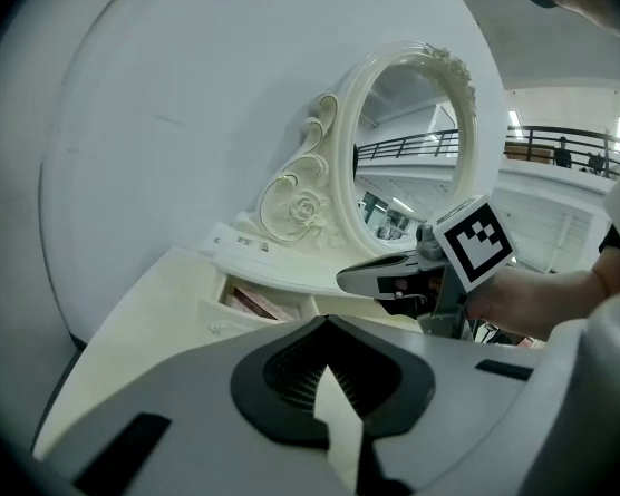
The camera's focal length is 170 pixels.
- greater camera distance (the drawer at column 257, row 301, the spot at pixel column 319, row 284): the spot at pixel column 319, row 284
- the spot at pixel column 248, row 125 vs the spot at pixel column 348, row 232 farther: the spot at pixel column 348, row 232
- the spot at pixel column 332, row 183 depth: 331 millimeters
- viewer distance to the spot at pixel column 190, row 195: 302 millimeters
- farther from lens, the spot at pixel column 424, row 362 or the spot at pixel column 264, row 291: the spot at pixel column 264, row 291
